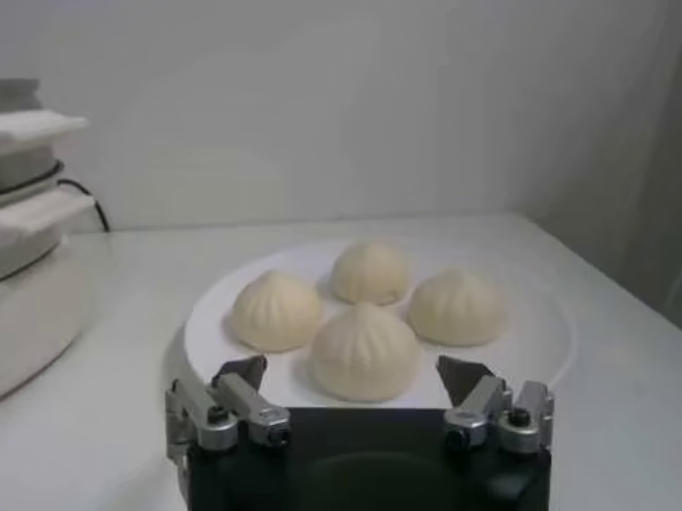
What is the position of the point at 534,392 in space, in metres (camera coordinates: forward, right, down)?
(0.168, 0.071, 0.050)

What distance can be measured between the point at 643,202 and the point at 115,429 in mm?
739

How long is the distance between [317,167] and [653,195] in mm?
498

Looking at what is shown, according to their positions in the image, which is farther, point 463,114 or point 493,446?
point 463,114

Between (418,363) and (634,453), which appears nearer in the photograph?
(634,453)

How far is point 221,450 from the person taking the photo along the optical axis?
0.138 meters

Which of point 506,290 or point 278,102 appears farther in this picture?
point 278,102

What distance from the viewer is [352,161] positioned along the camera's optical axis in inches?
25.47

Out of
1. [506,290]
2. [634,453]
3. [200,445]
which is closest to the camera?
[200,445]

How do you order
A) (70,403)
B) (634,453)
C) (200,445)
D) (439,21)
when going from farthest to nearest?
(439,21)
(70,403)
(634,453)
(200,445)

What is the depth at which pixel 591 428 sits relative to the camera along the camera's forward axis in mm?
300

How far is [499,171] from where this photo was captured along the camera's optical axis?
25.91 inches

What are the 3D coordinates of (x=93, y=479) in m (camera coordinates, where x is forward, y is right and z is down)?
(0.271, -0.151, 0.136)

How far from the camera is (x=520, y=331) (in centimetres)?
38.9

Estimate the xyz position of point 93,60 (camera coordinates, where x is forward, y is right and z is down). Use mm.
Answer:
(591, -327, -258)

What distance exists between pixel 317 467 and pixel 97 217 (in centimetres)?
65.4

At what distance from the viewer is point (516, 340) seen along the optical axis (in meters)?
0.376

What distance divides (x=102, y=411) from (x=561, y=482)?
0.307 metres

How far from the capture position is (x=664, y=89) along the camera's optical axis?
2.025 ft

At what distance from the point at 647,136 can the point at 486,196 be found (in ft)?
0.763

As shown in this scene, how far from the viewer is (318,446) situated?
5.59 inches

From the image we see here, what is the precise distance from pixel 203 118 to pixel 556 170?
0.504 meters

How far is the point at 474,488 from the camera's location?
0.414ft
